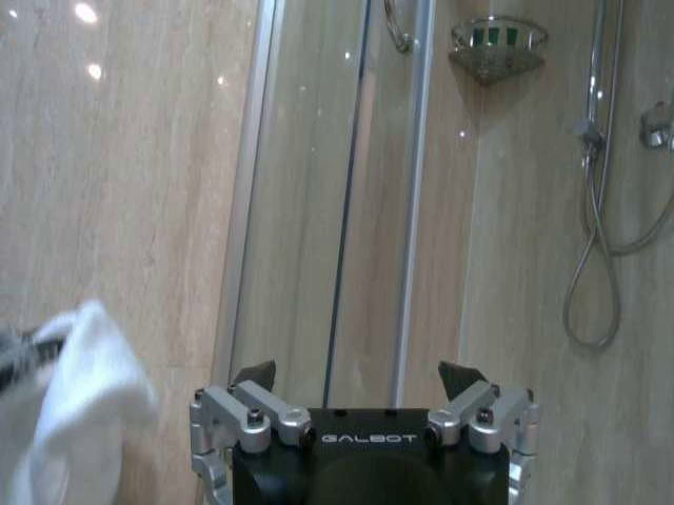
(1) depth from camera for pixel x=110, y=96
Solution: Roughly 63.9 centimetres
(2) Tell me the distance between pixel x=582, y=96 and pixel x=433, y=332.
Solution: Roughly 69.7 centimetres
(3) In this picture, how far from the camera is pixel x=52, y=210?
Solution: Roughly 59.5 centimetres
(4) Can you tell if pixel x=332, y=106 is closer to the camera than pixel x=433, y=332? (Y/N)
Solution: Y
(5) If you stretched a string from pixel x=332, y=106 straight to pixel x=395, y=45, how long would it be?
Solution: Roughly 45.9 centimetres
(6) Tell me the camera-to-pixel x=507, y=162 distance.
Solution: Roughly 119.2 centimetres
